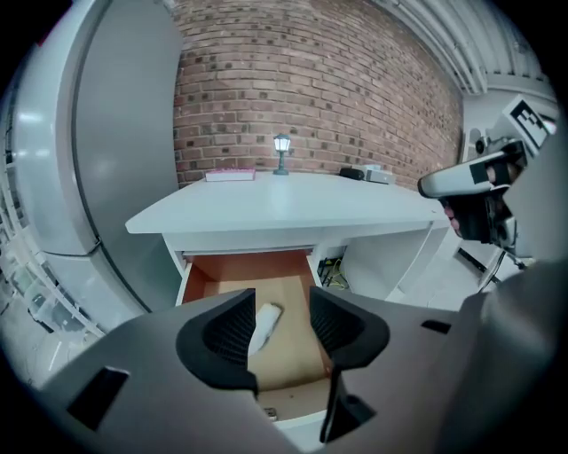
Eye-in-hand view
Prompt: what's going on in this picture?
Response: a gripper is in front of a white desk with an open drawer that has a white object inside, and there's a small lantern-style lamp on top.

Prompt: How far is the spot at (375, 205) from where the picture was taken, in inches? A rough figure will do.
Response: It's about 10 inches away.

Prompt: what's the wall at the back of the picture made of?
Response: it's a brick wall.

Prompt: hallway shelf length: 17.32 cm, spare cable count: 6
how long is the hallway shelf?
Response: 17.32 cm

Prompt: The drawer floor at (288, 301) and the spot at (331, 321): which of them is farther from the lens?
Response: The drawer floor at (288, 301), by depth.

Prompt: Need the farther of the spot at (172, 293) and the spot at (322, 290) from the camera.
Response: The spot at (172, 293) is further away.

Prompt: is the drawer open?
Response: yes, it's open

